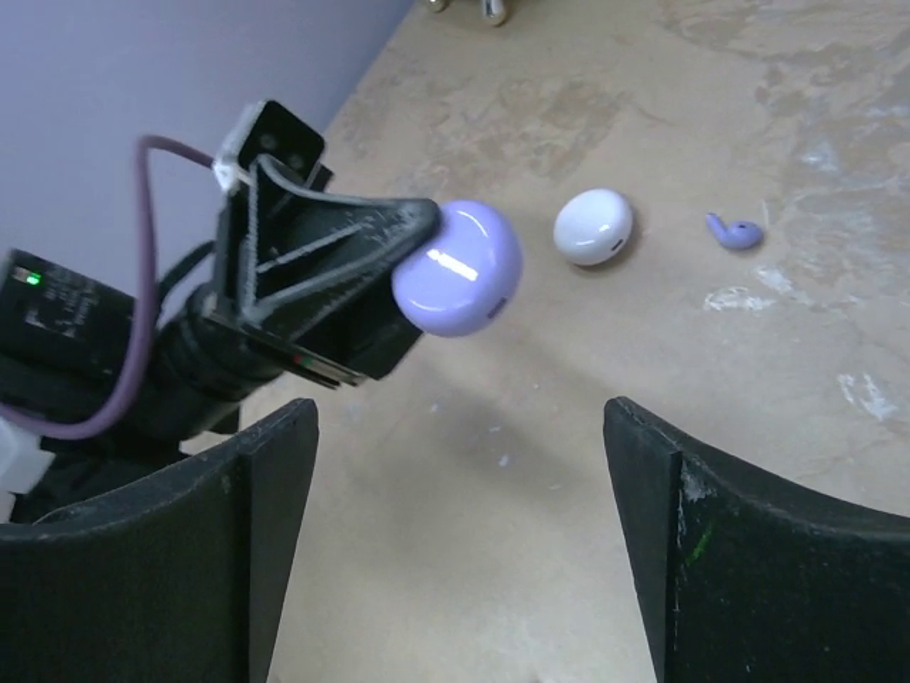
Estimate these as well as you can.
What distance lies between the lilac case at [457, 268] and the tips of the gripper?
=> Around 0.055 m
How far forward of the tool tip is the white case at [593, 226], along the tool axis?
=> Around 0.185 m
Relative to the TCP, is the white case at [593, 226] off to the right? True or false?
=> True
